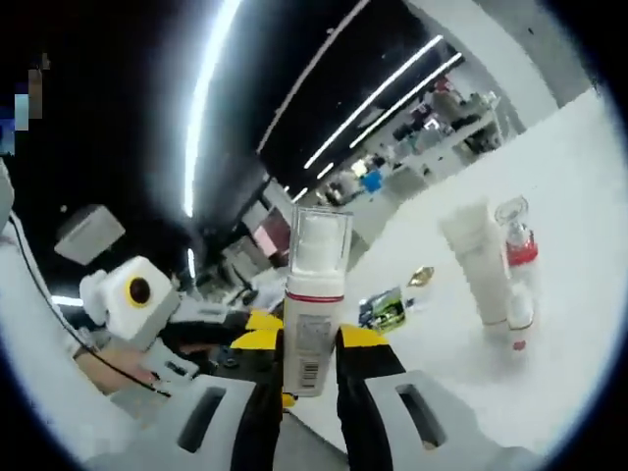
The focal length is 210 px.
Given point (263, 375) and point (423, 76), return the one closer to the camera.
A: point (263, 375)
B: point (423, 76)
A: point (263, 375)
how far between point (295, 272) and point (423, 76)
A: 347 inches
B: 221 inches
B: 221 inches
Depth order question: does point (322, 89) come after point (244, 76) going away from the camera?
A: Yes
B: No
A: Yes
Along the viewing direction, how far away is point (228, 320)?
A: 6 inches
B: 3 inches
A: 6 inches
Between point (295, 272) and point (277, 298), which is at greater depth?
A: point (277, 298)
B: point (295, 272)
A: point (277, 298)
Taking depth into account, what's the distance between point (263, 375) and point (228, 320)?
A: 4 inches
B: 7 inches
A: 4 inches
